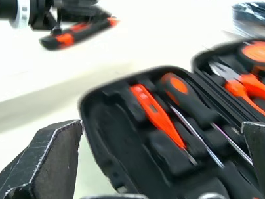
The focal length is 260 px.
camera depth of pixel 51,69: 40 cm
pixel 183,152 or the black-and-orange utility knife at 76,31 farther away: the black-and-orange utility knife at 76,31
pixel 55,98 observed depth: 34 cm
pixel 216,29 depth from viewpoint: 45 cm
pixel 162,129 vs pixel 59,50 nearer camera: pixel 162,129
